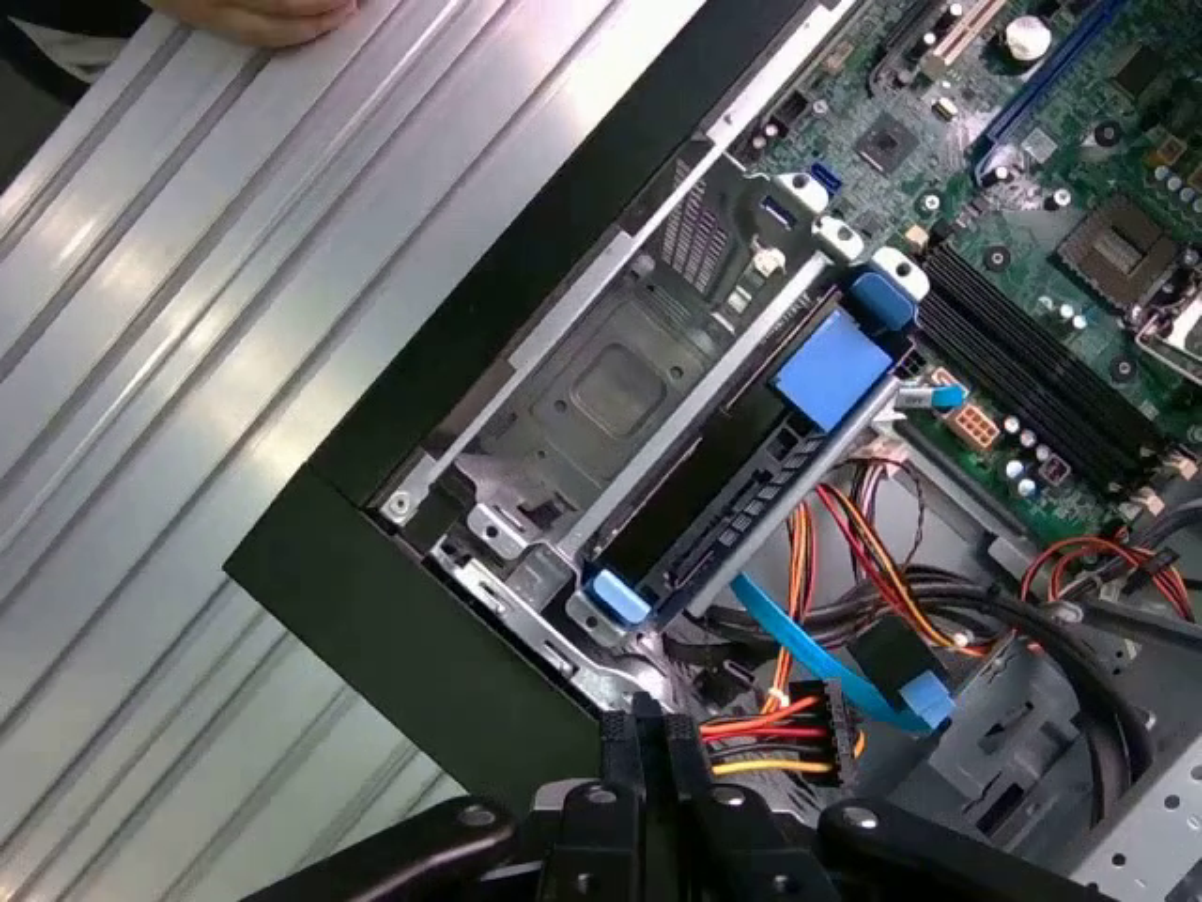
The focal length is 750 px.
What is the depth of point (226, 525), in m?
0.37
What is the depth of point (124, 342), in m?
0.37
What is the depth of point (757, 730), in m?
0.18
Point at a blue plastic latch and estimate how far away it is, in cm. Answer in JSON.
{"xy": [611, 592], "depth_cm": 19.5}
